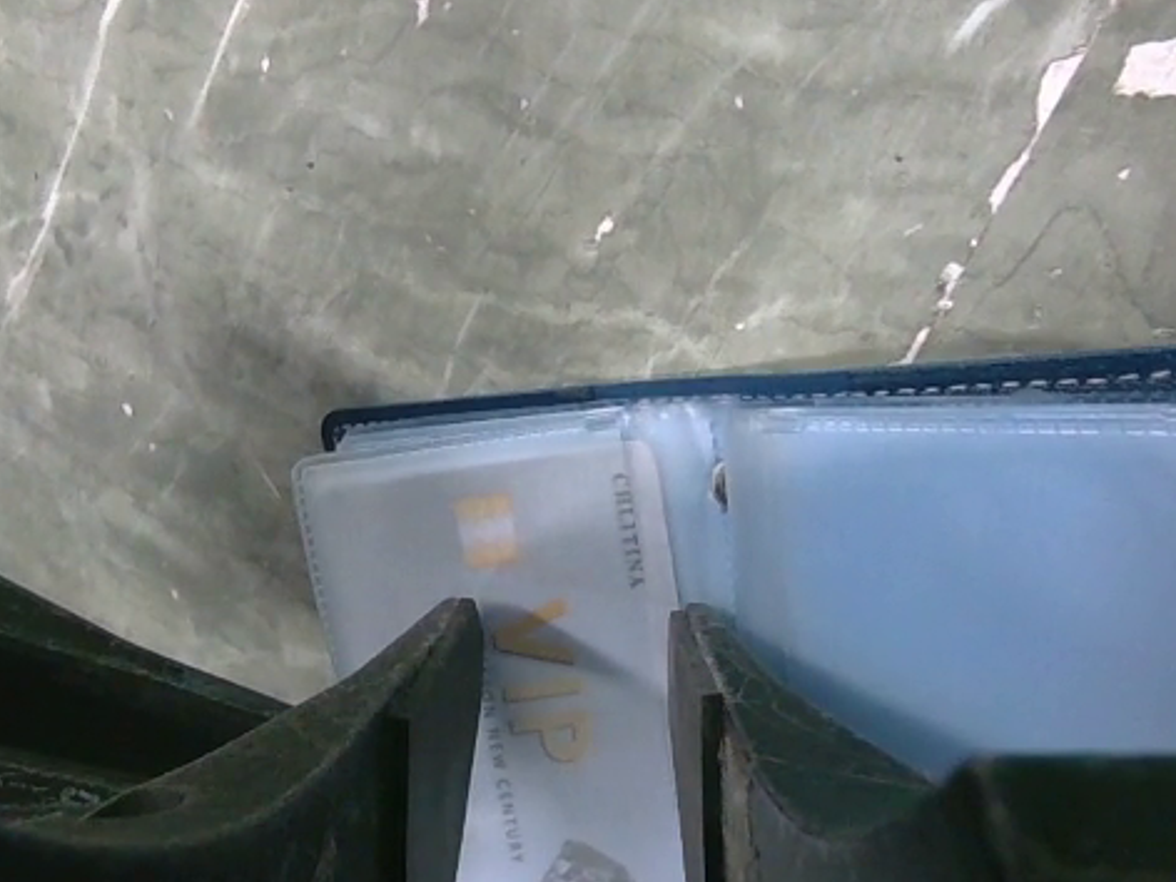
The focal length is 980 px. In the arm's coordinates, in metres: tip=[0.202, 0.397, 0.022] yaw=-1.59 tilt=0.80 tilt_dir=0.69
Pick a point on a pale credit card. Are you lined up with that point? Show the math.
Pale credit card: pixel (534, 526)
Going straight down, the gripper lands at: (605, 603)
Gap right in the image: about -0.010 m
Gap up in the image: about 0.012 m
Image right, in the arm's axes = (cos(yaw), sin(yaw)) = (cos(-1.59), sin(-1.59)) = (-0.019, -1.000)
Image up, in the arm's axes = (-sin(yaw), cos(yaw)) = (1.000, -0.019)
Move = gap right * image right + gap up * image up = -0.010 * (-0.019, -1.000) + 0.012 * (1.000, -0.019) = (0.012, 0.010) m
Goal = tip + move = (0.202, 0.397) + (0.012, 0.010) = (0.214, 0.407) m
Length of the move = sqrt(0.012^2 + 0.010^2) = 0.016 m
Lined up (within 0.02 m)? 0.016 < 0.02, so yes
